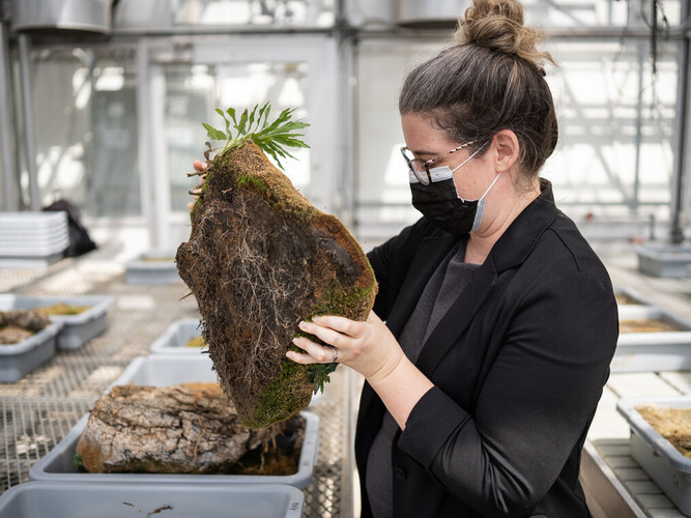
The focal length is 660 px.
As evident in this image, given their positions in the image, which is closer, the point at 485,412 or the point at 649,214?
the point at 485,412

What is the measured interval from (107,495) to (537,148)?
121 cm

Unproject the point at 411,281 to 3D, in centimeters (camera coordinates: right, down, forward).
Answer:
(15, 5, 147)

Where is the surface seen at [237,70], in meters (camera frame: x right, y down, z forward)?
(-1.06, -1.84, 6.48)

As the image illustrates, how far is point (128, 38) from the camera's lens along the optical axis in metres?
6.40

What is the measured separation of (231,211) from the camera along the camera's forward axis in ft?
4.51

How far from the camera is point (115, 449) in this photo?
5.45ft

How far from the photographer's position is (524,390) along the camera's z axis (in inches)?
43.3

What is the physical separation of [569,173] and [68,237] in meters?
4.78

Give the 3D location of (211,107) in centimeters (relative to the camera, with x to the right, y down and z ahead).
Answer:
(-134, -152, 664)

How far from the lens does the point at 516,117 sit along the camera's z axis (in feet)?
4.04

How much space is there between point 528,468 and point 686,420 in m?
1.28

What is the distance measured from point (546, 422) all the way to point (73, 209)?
5481 millimetres

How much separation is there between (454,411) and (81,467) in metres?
1.07

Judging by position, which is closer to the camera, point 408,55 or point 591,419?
point 591,419

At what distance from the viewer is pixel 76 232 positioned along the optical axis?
559 cm

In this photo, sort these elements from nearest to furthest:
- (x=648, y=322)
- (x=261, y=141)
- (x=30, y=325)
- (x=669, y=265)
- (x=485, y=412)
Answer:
(x=485, y=412), (x=261, y=141), (x=30, y=325), (x=648, y=322), (x=669, y=265)

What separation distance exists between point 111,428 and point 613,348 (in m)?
1.23

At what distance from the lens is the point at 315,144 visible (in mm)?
6519

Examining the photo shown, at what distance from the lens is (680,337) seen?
2.99 meters

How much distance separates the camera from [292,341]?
123cm

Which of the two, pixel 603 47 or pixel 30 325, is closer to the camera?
pixel 30 325

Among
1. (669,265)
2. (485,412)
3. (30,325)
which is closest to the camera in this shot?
(485,412)
